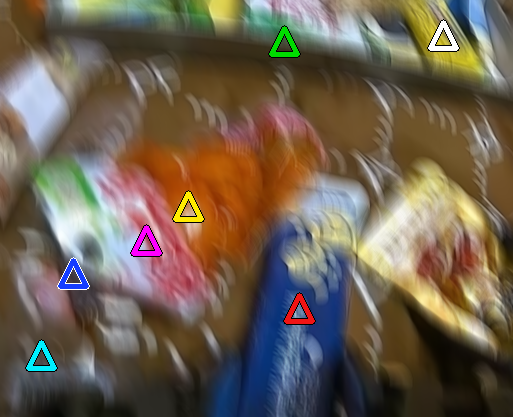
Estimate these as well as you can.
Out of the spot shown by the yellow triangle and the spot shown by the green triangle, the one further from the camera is the spot shown by the green triangle.
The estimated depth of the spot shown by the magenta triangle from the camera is 15.0cm.
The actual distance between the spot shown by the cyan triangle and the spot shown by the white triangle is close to 34.7cm.
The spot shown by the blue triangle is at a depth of 14.8cm.
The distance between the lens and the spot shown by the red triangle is 15.6cm.
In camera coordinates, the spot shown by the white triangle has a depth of 31.9cm.
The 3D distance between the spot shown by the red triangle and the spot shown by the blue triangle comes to 8.2cm.
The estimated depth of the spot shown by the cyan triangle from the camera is 12.9cm.
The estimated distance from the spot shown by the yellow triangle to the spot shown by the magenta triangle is 2.0cm.
